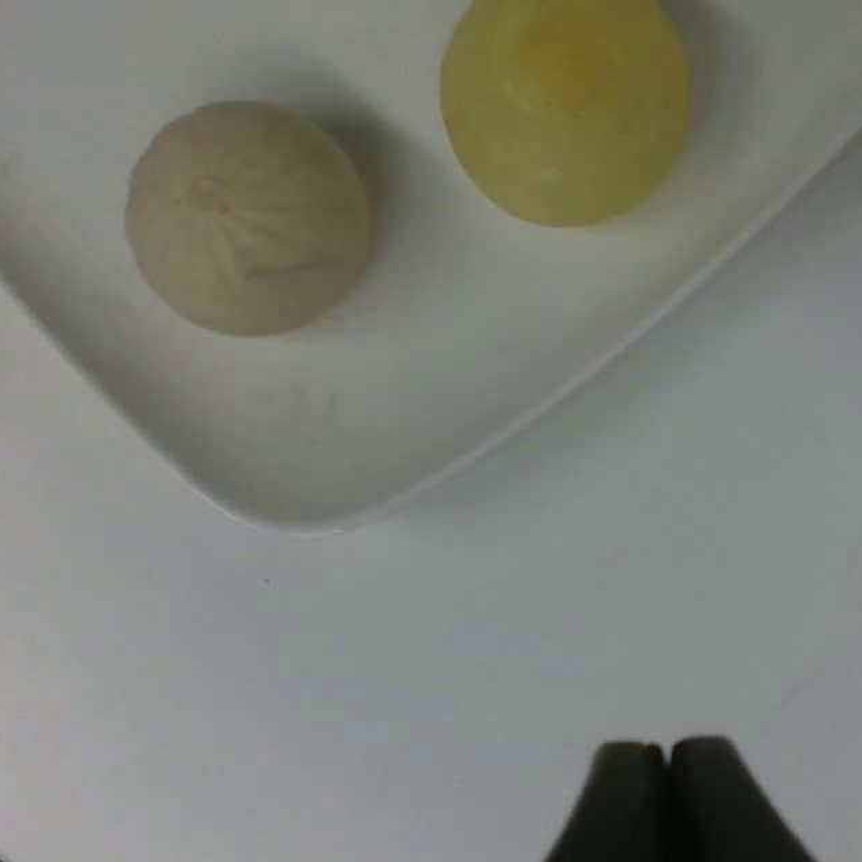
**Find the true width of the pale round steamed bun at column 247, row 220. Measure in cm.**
Approx. 5.1 centimetres.

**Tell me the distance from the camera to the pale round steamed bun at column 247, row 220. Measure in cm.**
Approx. 26.0 centimetres.

